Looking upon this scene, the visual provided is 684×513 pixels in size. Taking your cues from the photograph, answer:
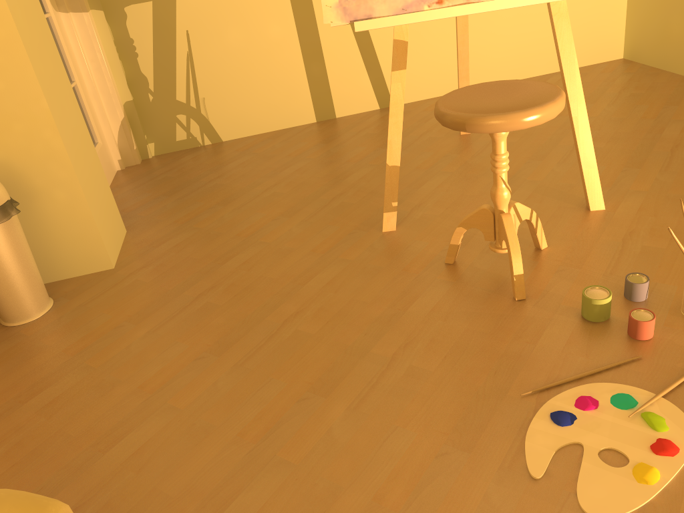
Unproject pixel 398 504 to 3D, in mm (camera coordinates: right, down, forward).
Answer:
(114, 499, 1192)

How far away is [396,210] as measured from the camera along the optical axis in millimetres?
2191

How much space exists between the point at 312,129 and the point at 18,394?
2.26 meters

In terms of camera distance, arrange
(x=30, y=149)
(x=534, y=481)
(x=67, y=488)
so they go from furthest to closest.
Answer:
(x=30, y=149)
(x=67, y=488)
(x=534, y=481)

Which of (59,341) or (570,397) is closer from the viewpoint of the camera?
(570,397)

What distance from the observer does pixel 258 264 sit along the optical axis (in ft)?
7.08

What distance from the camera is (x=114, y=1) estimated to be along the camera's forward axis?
10.3ft

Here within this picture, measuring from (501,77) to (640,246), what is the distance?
212 cm

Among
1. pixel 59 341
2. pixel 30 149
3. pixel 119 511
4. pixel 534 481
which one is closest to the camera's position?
pixel 534 481

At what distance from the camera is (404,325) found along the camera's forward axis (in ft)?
5.58

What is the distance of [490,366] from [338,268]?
2.33 feet

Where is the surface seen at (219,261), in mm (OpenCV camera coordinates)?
(-461, 19, 2226)

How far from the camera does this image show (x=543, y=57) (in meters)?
3.67

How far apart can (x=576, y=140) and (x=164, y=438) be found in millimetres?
1614

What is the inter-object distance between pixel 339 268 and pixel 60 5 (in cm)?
213

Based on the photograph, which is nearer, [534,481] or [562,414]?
[534,481]

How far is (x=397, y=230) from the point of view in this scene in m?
2.22

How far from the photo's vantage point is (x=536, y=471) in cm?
120

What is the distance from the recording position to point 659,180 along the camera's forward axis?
2234mm

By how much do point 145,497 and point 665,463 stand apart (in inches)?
42.9

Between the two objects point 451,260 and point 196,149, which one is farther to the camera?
point 196,149

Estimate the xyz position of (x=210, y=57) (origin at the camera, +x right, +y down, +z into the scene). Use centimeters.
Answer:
(-74, -112, 334)

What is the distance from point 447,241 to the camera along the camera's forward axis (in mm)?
2083
